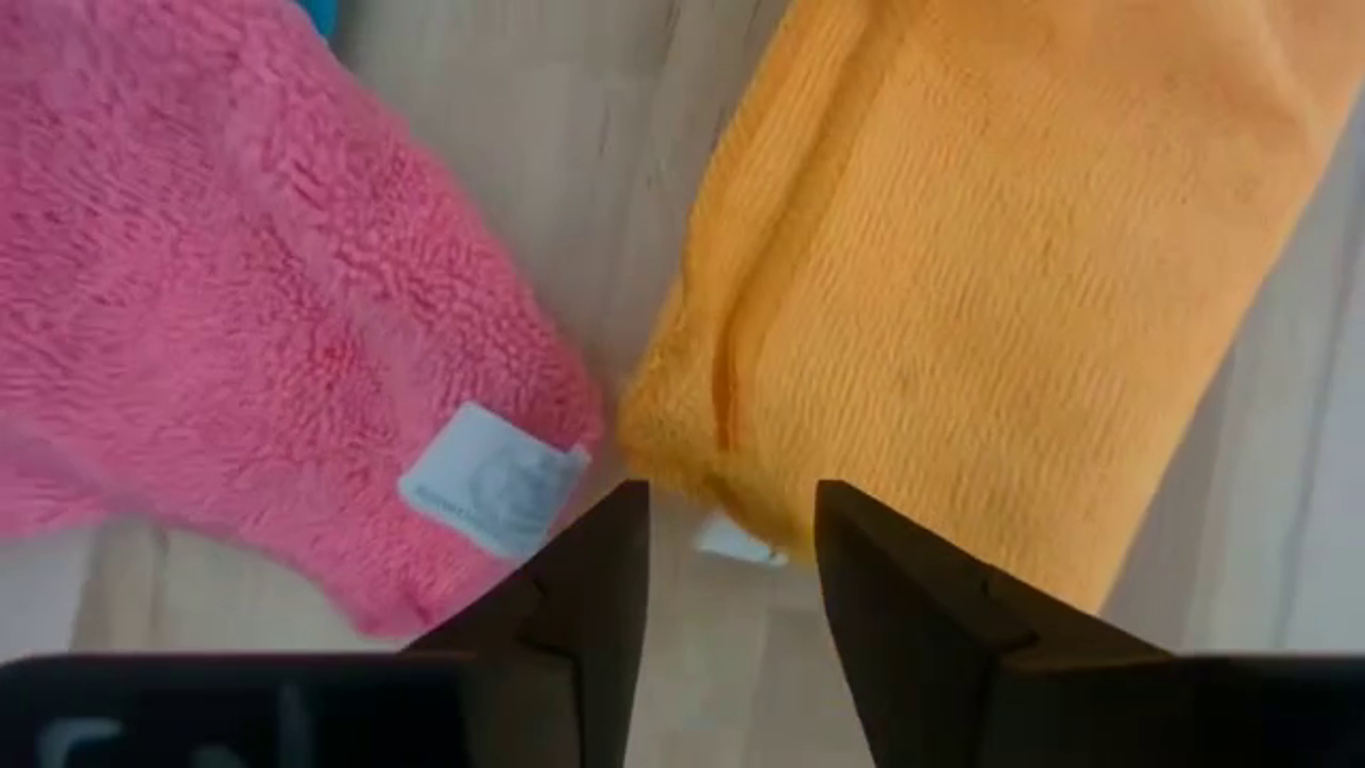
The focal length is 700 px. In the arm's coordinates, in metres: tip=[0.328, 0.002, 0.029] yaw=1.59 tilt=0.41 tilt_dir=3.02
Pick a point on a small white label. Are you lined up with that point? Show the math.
Small white label: pixel (734, 540)
Where the gripper would land: (731, 494)
Gap right in the image ~ 0.003 m
Gap up in the image ~ -0.011 m
Image right, in the arm's axes = (cos(yaw), sin(yaw)) = (cos(1.59), sin(1.59)) = (-0.019, 1.000)
Image up, in the arm's axes = (-sin(yaw), cos(yaw)) = (-1.000, -0.019)
Move = gap right * image right + gap up * image up = 0.003 * (-0.019, 1.000) + (-0.011) * (-1.000, -0.019) = (0.011, 0.003) m
Goal = tip + move = (0.328, 0.002) + (0.011, 0.003) = (0.339, 0.005) m
Distance to move = sqrt(0.011**2 + 0.003**2) = 0.011 m
Lined up (within 0.02 m)? 0.011 < 0.02, so yes
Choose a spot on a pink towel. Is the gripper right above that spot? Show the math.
Pink towel: pixel (254, 299)
Where the gripper would land: (731, 494)
Gap right in the image ~ -0.082 m
Gap up in the image ~ 0.034 m
Image right, in the arm's axes = (cos(yaw), sin(yaw)) = (cos(1.59), sin(1.59)) = (-0.019, 1.000)
Image up, in the arm's axes = (-sin(yaw), cos(yaw)) = (-1.000, -0.019)
Move = gap right * image right + gap up * image up = -0.082 * (-0.019, 1.000) + 0.034 * (-1.000, -0.019) = (-0.032, -0.083) m
Goal = tip + move = (0.328, 0.002) + (-0.032, -0.083) = (0.296, -0.081) m
Distance to move = sqrt((-0.032)**2 + (-0.083)**2) = 0.089 m
Lined up (within 0.02 m)? 0.089 >= 0.02, so no
